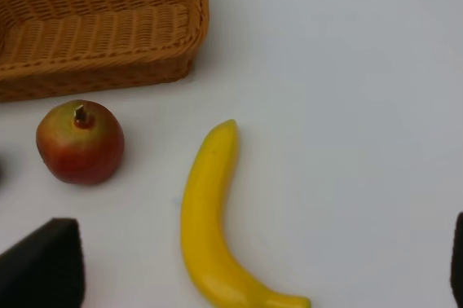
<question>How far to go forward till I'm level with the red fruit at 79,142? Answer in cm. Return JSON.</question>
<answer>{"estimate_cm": 27.3}</answer>
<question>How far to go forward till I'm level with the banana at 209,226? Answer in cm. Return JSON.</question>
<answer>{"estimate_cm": 22.6}</answer>
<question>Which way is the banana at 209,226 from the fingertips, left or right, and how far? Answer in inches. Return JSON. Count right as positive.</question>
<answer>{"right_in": -1.5}</answer>
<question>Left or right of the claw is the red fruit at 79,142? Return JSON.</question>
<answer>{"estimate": "left"}</answer>
